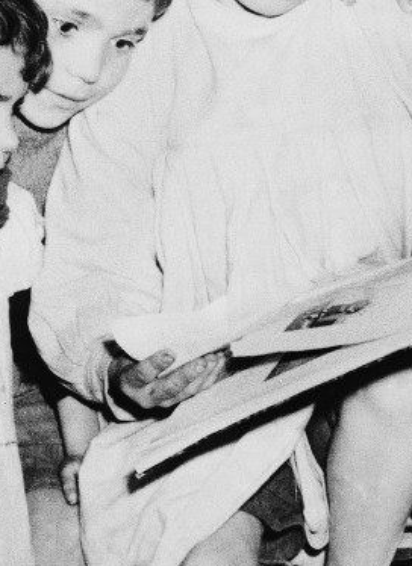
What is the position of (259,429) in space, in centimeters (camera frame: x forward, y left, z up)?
(180, -6, -17)

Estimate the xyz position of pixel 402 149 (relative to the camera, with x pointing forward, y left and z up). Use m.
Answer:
(1.89, -0.23, 0.16)

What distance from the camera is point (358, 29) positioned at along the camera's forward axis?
191 cm

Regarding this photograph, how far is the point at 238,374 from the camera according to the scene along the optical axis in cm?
164

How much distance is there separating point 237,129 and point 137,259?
20 centimetres

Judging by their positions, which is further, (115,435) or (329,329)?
(115,435)

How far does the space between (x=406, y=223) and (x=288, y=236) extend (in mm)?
151

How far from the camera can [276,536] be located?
1.87 meters

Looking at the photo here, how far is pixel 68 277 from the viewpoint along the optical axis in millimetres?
1896

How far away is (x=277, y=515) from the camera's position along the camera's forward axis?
1.83m

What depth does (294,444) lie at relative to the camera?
5.95 ft

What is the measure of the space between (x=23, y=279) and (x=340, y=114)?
0.41m

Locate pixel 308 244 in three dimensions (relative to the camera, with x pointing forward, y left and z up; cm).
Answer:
(183, -12, 4)

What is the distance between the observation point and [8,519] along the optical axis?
1.78m

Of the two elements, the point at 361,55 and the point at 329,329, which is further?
the point at 361,55

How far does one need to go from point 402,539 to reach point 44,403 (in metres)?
0.49

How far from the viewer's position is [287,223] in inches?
72.1

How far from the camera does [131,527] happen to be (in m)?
1.81

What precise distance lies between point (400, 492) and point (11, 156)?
24.6 inches

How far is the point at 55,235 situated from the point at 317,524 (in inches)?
18.3

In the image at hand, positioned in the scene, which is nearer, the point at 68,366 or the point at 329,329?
the point at 329,329
